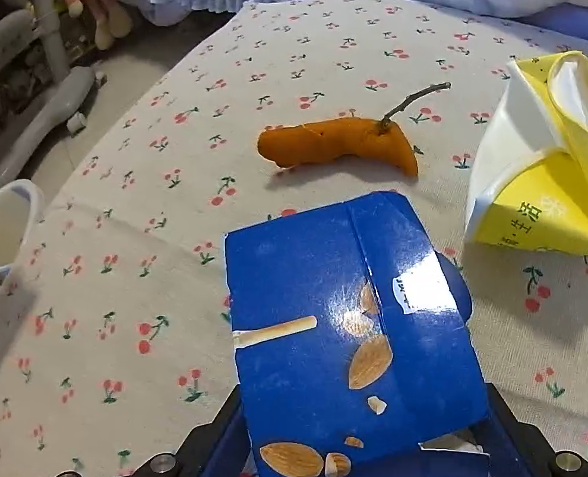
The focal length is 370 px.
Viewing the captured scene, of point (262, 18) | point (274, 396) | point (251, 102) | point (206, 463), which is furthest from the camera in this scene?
point (262, 18)

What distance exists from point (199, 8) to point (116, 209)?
761 mm

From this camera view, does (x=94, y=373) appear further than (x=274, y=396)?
Yes

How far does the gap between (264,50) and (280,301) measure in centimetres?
23.6

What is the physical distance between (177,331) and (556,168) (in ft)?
0.513

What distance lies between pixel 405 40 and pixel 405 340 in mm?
240

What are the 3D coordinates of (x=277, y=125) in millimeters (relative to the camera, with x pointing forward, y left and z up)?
(207, 12, 66)

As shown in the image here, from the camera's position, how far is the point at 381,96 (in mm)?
204

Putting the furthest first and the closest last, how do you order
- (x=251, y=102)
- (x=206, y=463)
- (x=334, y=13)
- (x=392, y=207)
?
(x=334, y=13)
(x=251, y=102)
(x=392, y=207)
(x=206, y=463)

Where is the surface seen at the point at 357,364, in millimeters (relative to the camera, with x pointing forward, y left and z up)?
(98, -18, -36)

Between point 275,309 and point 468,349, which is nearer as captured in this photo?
point 468,349

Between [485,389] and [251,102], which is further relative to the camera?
[251,102]

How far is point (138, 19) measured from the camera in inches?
50.04

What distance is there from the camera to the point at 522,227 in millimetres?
98

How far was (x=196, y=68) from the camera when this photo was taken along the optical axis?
0.300 m

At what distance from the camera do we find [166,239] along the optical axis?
0.176 meters

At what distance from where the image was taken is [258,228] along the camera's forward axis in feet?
0.450

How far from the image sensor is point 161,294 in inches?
6.25

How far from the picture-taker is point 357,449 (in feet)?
0.276

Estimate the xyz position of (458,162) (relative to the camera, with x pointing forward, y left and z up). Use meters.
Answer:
(0.164, -0.078, 0.040)

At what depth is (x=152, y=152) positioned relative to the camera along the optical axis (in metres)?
0.224

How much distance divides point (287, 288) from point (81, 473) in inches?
5.07

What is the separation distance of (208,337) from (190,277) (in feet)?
0.102
